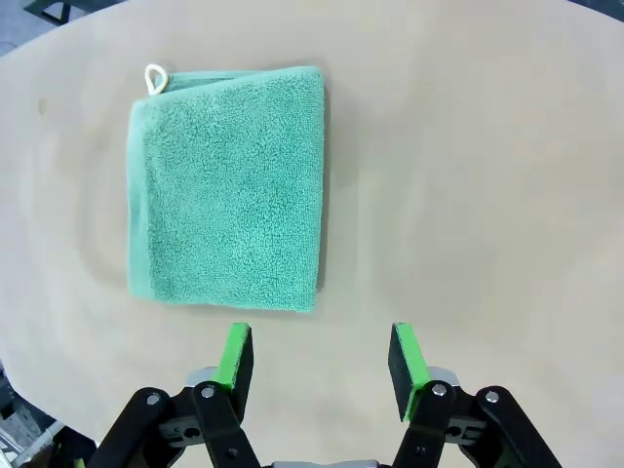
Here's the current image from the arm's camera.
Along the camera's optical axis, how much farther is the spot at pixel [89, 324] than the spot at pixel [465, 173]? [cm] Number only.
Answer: 12.2
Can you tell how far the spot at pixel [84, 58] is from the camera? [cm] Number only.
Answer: 28.9
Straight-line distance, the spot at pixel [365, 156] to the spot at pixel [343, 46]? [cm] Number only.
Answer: 8.9
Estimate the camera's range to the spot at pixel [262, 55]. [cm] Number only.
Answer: 25.7
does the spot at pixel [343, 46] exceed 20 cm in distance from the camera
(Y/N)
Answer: Y
